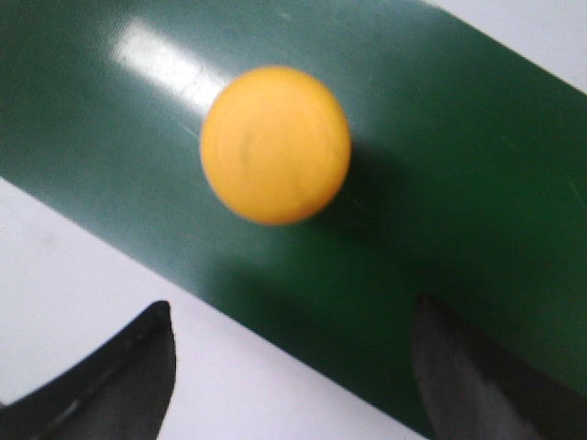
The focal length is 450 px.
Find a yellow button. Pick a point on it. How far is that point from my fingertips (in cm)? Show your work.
Where the fingertips would meet: pixel (302, 333), depth ≈ 11.7 cm
Yellow button: pixel (276, 144), depth ≈ 11.1 cm
Forward = object depth − fingertip depth = 11.1 − 11.7 = -0.6 cm
Right of the fingertips ≈ -0.6 cm
Down from the fingertips ≈ -4.8 cm
Total distance = √(forward² + right² + down²) = √((-0.6)² + (-0.6)² + (-4.8)²) = 4.9 cm
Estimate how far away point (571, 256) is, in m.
0.185
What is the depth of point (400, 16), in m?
0.180
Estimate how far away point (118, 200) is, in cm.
19.3
